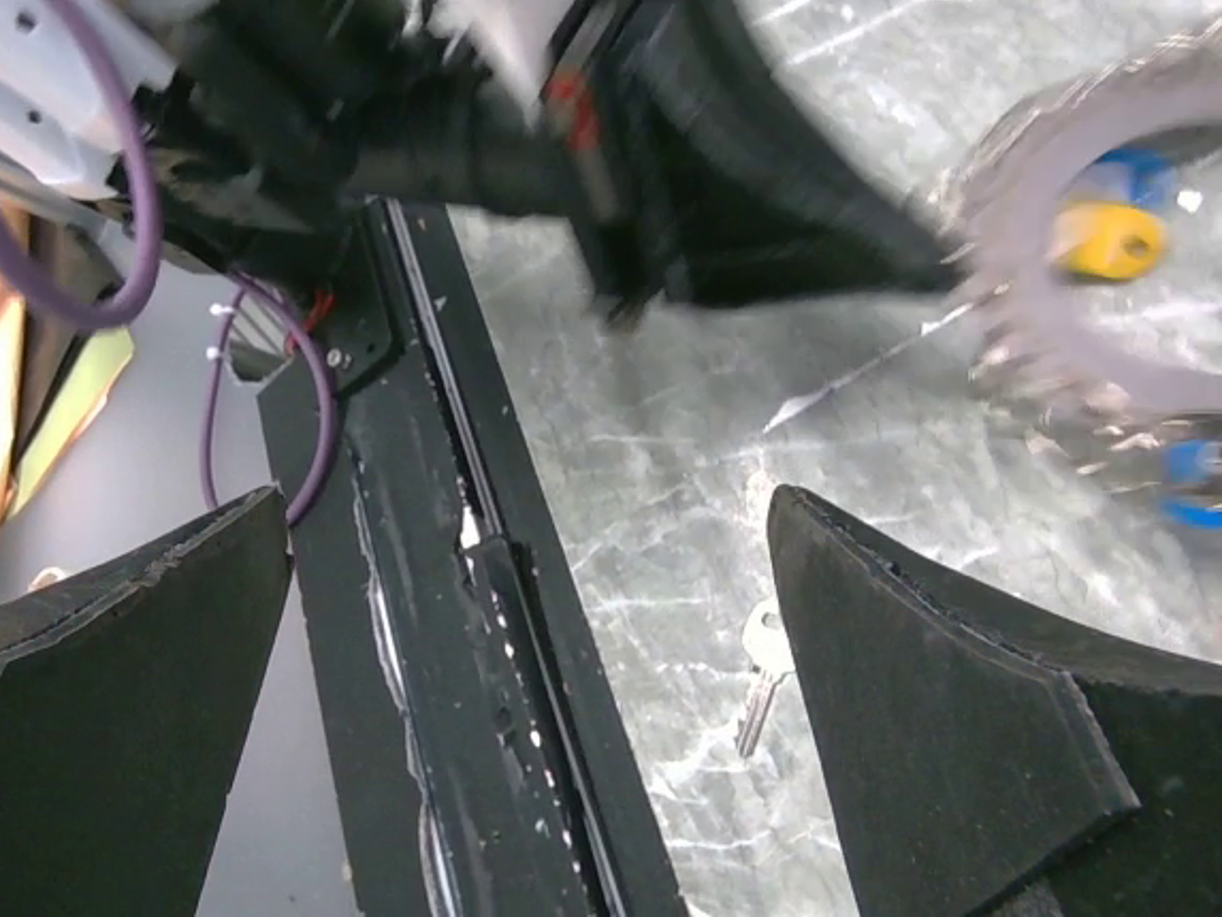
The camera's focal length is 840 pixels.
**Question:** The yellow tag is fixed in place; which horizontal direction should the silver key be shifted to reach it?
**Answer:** right

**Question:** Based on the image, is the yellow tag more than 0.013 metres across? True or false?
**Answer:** true

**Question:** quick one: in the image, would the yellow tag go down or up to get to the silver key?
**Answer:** down

